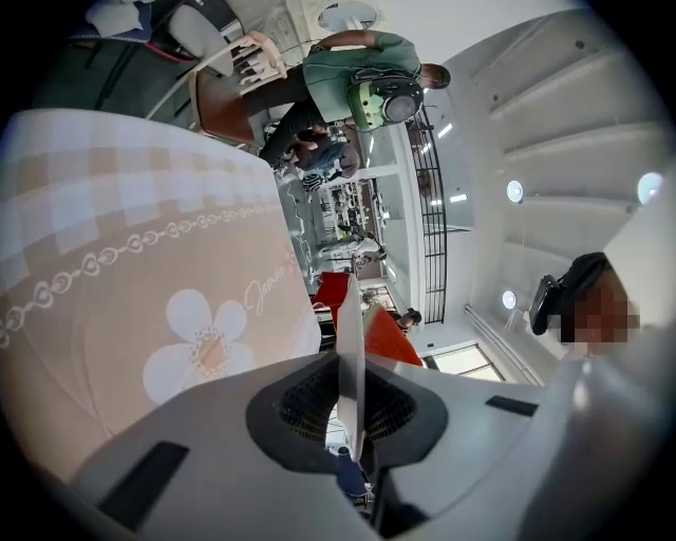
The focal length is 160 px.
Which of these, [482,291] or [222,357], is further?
[482,291]

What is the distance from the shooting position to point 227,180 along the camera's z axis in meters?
0.22

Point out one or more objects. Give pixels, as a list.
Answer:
- watermelon [388,341]

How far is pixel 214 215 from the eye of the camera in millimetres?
198

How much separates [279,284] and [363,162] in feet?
25.46

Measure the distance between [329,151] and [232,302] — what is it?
2690mm

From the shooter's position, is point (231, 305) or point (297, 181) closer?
point (231, 305)

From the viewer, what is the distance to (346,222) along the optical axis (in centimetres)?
467.4

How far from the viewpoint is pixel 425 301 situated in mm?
4835

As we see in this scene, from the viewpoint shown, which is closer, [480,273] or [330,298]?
[330,298]

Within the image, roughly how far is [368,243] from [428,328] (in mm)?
4247

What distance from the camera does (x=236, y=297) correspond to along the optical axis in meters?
0.23

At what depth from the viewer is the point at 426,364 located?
4067 mm

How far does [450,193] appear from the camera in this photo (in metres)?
5.28

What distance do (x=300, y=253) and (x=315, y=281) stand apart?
660 millimetres

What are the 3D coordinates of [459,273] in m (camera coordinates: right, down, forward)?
(4.173, 0.084, 4.784)

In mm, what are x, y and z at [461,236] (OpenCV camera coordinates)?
(4039, -1160, 4515)

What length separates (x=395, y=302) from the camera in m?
6.05
